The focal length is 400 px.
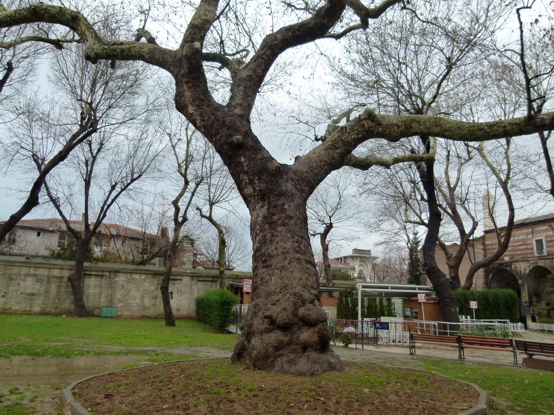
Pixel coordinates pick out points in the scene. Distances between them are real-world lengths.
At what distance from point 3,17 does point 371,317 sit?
18362 mm

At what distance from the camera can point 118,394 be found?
423 centimetres

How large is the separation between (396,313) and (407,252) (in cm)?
1911

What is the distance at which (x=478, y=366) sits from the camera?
9.46 m

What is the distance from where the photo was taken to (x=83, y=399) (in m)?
4.28

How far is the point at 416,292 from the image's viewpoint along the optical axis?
52.2ft

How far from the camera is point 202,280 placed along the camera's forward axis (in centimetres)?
2559

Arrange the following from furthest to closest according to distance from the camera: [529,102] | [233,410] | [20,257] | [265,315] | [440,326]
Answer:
[20,257], [440,326], [529,102], [265,315], [233,410]

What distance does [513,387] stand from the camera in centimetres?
655

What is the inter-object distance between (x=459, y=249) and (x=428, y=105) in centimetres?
961

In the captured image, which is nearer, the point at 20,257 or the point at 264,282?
the point at 264,282

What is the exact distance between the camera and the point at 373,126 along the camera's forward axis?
611 cm

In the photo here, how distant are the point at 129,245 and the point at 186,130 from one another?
17811mm

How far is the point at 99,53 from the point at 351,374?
6.16 m

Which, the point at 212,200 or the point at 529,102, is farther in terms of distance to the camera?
the point at 212,200

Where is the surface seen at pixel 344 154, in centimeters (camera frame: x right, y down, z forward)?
(105, -82, 616)

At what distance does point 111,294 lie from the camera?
2316 centimetres

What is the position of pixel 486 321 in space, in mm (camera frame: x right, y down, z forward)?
(10520, 5736, 19938)

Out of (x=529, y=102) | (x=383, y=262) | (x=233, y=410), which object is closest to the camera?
(x=233, y=410)

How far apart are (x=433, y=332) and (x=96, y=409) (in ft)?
57.6

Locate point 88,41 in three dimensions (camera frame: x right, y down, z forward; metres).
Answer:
(-3.14, -2.77, 6.61)

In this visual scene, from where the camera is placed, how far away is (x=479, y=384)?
666 centimetres
